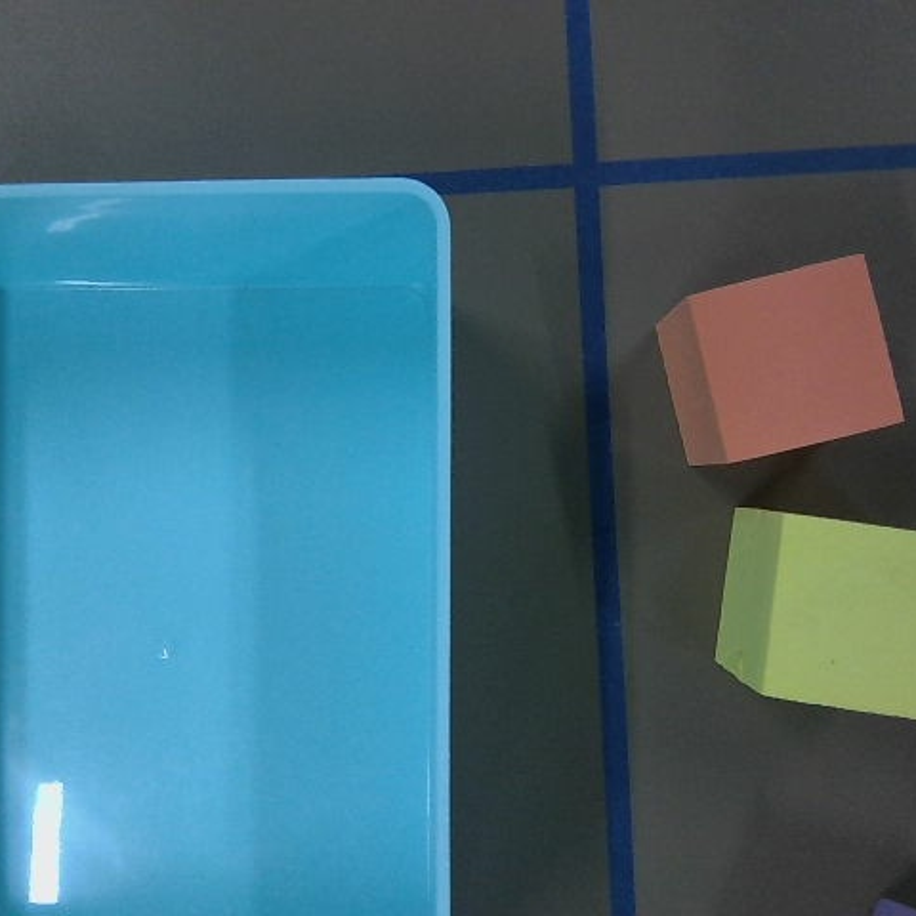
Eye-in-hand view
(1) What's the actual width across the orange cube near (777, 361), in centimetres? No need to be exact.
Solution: Approx. 8cm.
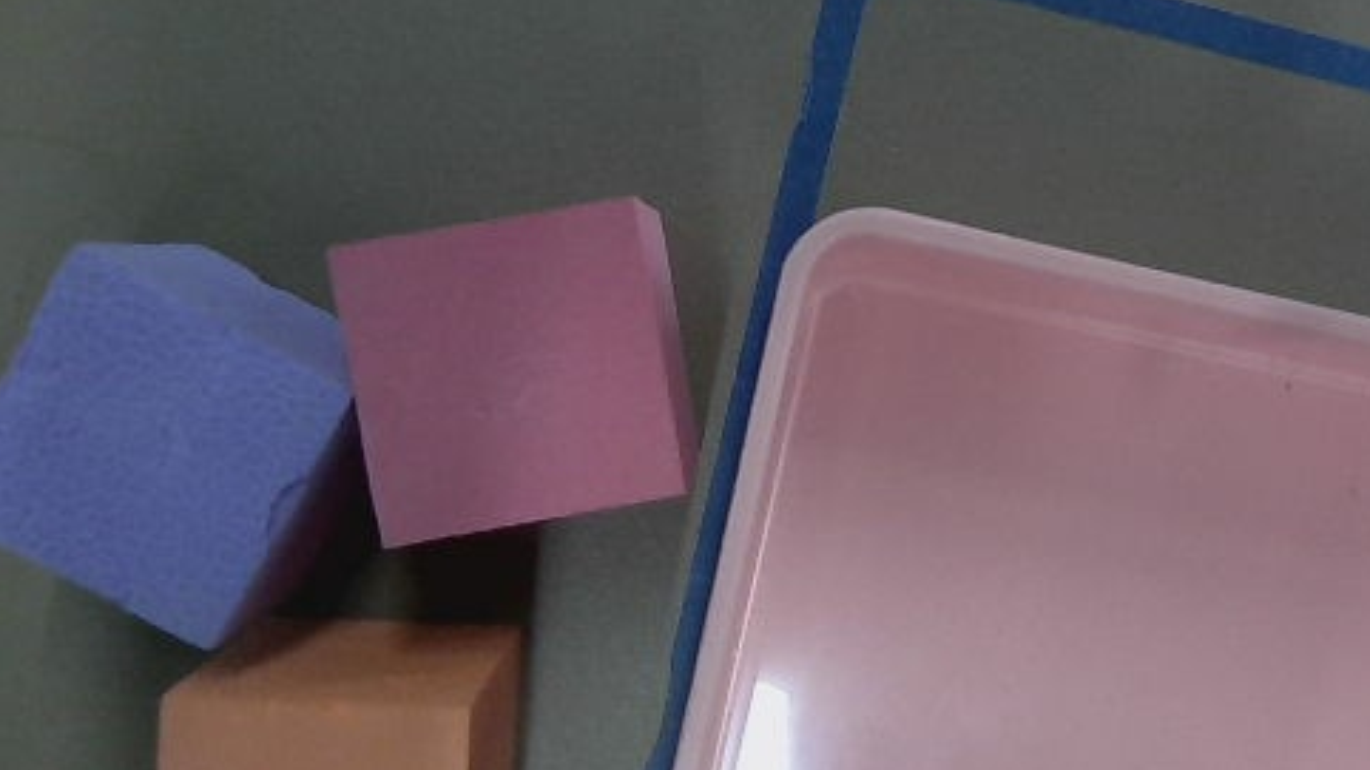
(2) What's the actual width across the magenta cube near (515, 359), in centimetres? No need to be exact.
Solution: Approx. 6cm.
